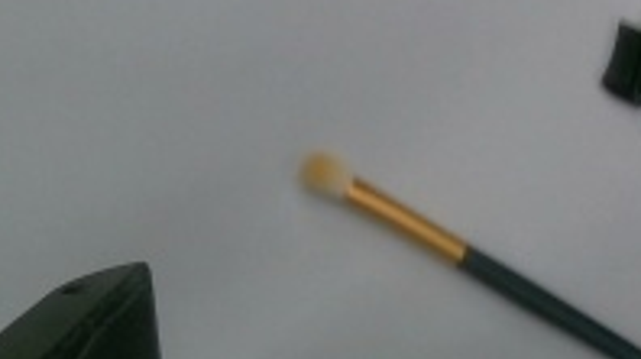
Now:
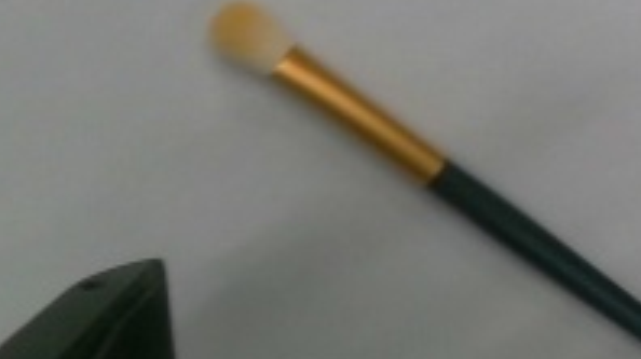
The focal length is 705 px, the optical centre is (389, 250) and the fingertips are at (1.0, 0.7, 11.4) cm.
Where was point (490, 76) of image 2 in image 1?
[490, 187]
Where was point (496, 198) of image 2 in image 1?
[509, 271]
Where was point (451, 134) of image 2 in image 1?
[467, 228]
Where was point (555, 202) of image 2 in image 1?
[553, 273]
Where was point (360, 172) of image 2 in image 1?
[407, 261]
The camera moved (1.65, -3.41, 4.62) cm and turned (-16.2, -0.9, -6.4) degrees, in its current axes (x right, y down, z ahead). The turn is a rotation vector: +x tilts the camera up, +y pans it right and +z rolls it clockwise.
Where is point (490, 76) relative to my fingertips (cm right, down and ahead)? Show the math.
Same point in image 1: (490, 187)
Lens distortion: small
With the camera's turn undone = (490, 187) rotated by (16.2, 0.9, 6.4) degrees = (527, -11)
Shift in y = -11 - 76 = -87 px
Pixels from centre = -11 - 250 = -261 px
Depth = (focal length · move down - pixels from centre · move ahead) / shift = (705 · (-3.41) - (-261) · 4.62) / (-87) = (-2404.05 - (-1205.82)) / (-87) = -1198.23 / (-87) = 13.8 cm
Right of the camera = (x - centre x) · depth / focal length = (490 - 389) · 13.8 / 705 = 2.0 cm
Down from the camera = (y - centre y) · depth / focal length = (76 - 250) · 13.8 / 705 = -3.4 cm
Offset = (right, down, depth) - fingertips = (2.0, -3.4, 13.8) - (1.0, 0.7, 11.4) = (1.0, -4.1, 2.4) cm
Would closing now pinch that exact spot? no
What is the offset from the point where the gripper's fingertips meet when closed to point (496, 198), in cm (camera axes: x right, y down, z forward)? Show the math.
Same point in image 1: (509, 271)
Lens distortion: small
With the camera's turn undone = (509, 271) rotated by (16.2, 0.9, 6.4) degrees = (532, 83)
Shift in y = 83 - 198 = -115 px
Pixels from centre = 83 - 250 = -167 px
Depth = (focal length · move down - pixels from centre · move ahead) / shift = (705 · (-3.41) - (-167) · 4.62) / (-115) = (-2404.05 - (-771.54)) / (-115) = -1632.51 / (-115) = 14.2 cm
Right of the camera = (x - centre x) · depth / focal length = (496 - 389) · 14.2 / 705 = 2.2 cm
Down from the camera = (y - centre y) · depth / focal length = (198 - 250) · 14.2 / 705 = -1.0 cm
Offset = (right, down, depth) - fingertips = (2.2, -1.0, 14.2) - (1.0, 0.7, 11.4) = (1.2, -1.7, 2.8) cm
Would closing now pinch that exact spot? no
